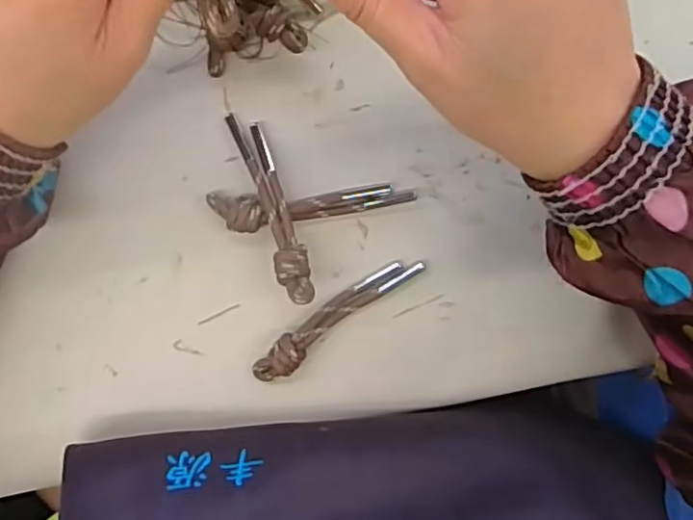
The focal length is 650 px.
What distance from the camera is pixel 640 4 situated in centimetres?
30.5

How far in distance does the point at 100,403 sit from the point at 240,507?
0.298ft

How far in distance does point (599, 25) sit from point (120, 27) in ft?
0.47

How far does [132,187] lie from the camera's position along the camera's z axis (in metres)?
0.30

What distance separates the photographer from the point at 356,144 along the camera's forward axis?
1.003 feet

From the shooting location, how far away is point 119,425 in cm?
30.7

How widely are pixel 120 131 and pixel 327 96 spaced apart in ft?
0.31

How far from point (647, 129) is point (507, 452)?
0.15m

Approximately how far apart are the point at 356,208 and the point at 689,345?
0.15 metres

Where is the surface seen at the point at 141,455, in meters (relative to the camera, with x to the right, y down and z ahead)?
(-0.085, 0.081, 0.271)

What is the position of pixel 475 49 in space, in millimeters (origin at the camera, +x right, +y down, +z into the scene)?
(37, -61, 188)

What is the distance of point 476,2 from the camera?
179mm

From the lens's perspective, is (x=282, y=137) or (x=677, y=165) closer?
(x=677, y=165)

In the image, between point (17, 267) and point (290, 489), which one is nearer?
point (290, 489)

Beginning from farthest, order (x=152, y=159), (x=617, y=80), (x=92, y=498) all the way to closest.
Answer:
1. (x=152, y=159)
2. (x=92, y=498)
3. (x=617, y=80)

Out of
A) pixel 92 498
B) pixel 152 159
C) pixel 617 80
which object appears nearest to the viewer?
pixel 617 80

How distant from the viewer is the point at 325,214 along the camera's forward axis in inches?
11.86

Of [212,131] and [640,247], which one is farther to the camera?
[212,131]

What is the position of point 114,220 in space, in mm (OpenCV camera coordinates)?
(-107, -18, 298)

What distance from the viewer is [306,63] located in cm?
29.8

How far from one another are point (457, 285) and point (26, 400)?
209 mm

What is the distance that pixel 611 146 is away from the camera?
19.8 cm

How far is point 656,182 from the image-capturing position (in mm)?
204
